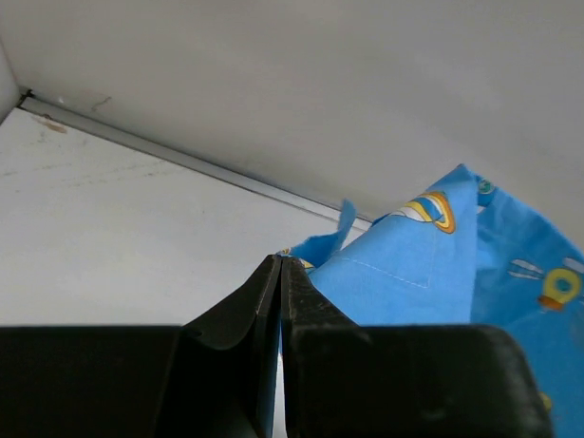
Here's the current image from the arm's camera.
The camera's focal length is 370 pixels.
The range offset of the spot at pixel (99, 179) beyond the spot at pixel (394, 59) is 4.4 inches.
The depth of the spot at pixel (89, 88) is 20.6 inches.
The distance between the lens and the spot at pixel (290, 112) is 19.9 inches.
